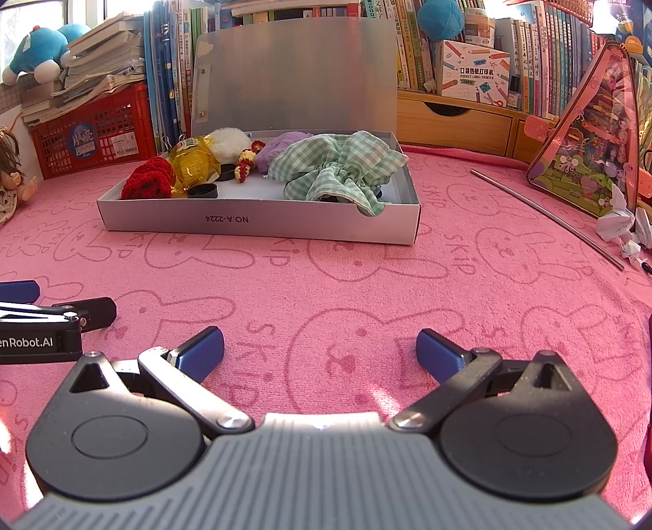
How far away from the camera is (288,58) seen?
1.248 ft

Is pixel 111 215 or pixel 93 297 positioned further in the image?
pixel 111 215

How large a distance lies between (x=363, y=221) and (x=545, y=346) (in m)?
0.154

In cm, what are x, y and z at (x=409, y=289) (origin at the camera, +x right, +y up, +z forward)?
(5.7, -1.9, 19.3)

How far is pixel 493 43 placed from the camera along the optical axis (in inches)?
13.45

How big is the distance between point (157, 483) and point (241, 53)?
508 mm

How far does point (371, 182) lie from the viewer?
24.3 centimetres

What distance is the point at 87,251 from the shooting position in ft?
0.755

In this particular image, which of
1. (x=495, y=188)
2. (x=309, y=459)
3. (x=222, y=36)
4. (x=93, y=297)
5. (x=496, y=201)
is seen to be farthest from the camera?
(x=222, y=36)

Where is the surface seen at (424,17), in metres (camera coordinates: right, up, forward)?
(0.157, 0.376, 0.338)

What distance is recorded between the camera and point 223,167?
0.348m

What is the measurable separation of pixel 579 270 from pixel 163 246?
37.0 cm

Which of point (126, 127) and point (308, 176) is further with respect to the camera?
point (126, 127)

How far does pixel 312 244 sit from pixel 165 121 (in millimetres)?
410

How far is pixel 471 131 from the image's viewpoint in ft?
1.350

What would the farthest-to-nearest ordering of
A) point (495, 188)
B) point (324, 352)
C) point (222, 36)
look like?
point (222, 36), point (495, 188), point (324, 352)

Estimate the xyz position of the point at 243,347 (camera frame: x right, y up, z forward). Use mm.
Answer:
(-43, -47, 155)

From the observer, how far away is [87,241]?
244 mm

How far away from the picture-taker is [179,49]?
371 millimetres

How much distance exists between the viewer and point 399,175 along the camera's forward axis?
11.75 inches

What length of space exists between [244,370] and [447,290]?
13.7cm

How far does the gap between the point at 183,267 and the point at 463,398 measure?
20.3 cm

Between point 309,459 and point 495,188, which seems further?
point 495,188
